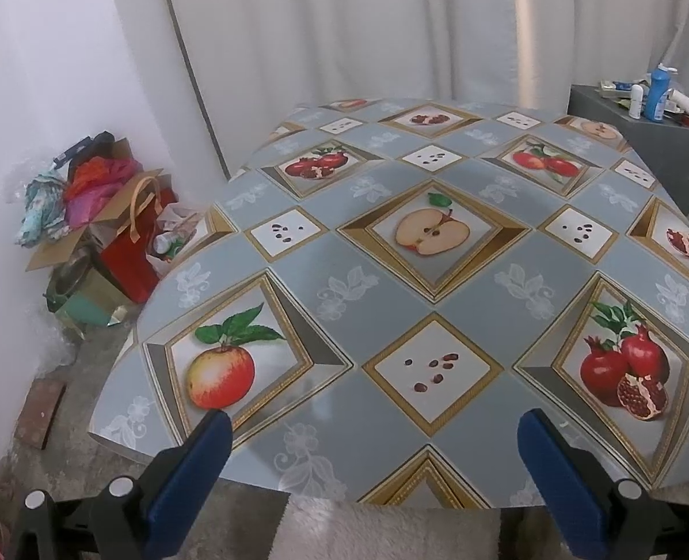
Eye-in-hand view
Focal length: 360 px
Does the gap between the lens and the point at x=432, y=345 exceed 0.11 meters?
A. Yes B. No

A

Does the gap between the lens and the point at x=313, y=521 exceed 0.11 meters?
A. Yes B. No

A

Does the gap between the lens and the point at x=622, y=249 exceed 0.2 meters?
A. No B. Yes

B

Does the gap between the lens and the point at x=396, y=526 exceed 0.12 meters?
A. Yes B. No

A

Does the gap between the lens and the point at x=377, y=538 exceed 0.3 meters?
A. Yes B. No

B

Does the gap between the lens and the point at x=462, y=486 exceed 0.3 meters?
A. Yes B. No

B

